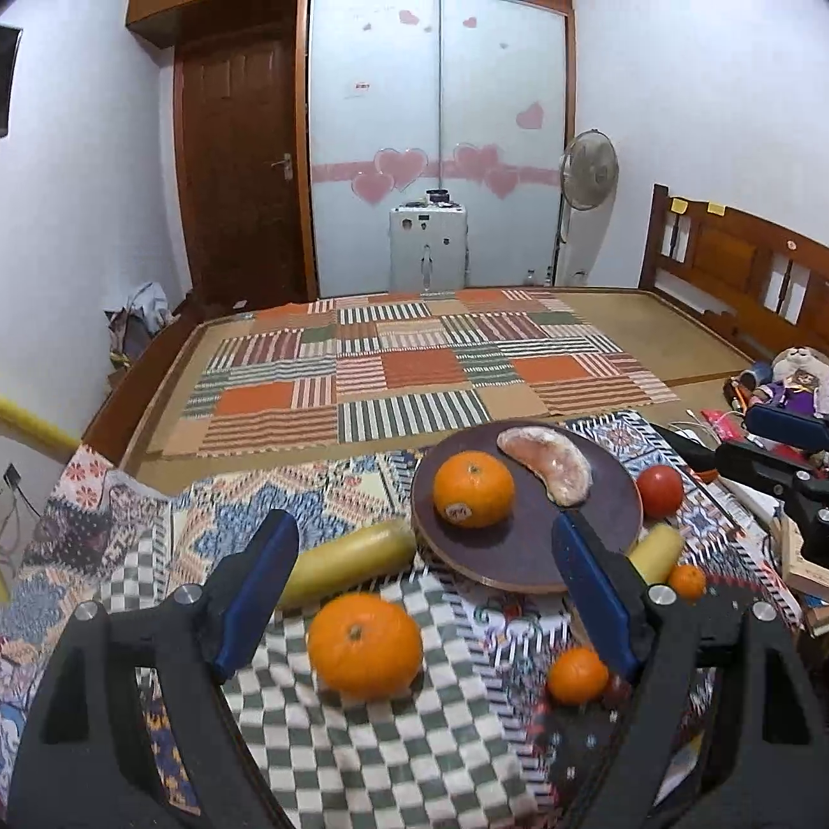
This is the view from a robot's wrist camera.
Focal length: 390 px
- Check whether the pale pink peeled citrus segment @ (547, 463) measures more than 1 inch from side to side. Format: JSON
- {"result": true}
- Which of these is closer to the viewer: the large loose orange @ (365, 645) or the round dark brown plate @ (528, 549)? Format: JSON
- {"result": "large loose orange"}
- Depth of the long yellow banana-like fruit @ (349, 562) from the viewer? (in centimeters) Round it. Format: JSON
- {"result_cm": 25}
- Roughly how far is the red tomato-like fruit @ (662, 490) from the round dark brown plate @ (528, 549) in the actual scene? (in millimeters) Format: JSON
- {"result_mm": 129}
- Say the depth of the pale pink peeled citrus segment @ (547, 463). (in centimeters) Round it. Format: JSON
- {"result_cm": 34}
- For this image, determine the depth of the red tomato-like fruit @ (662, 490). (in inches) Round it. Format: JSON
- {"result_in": 11}
